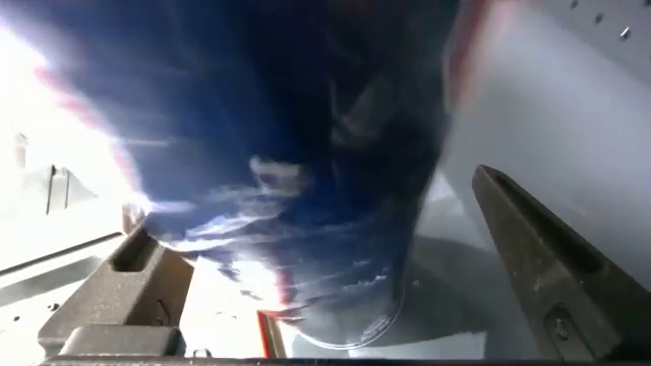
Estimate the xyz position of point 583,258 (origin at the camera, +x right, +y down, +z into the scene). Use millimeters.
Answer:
(61, 18, 78)

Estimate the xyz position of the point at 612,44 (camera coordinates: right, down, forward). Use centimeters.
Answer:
(21.4, -10.2, 24.6)

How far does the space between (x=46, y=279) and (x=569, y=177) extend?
449 mm

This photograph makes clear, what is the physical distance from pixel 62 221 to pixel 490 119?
41.9 cm

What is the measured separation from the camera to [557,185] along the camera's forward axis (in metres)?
0.20

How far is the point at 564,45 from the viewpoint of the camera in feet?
0.89

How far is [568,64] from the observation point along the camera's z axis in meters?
0.26

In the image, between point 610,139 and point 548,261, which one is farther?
point 610,139

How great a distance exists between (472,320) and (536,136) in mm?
131

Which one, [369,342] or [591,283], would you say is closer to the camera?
[591,283]

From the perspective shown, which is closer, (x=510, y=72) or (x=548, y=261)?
(x=548, y=261)

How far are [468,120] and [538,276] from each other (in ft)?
0.56

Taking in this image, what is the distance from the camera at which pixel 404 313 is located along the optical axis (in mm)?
170

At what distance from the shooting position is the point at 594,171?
0.646 feet

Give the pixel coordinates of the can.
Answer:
(305,151)

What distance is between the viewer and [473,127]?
22.9 cm

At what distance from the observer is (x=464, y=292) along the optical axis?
170 mm

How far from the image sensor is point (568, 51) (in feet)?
0.87
